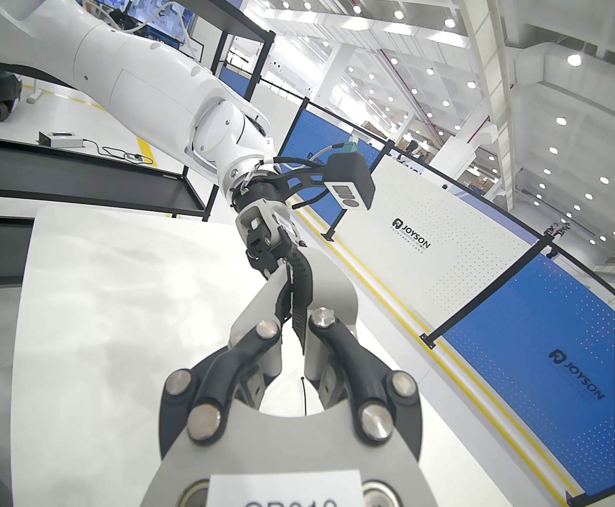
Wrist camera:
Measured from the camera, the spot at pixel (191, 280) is 1.4 feet away.
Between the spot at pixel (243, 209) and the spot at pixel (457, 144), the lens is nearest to the spot at pixel (243, 209).
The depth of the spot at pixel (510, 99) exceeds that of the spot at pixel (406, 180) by 9.3 feet.
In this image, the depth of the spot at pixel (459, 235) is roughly 4.3 feet.
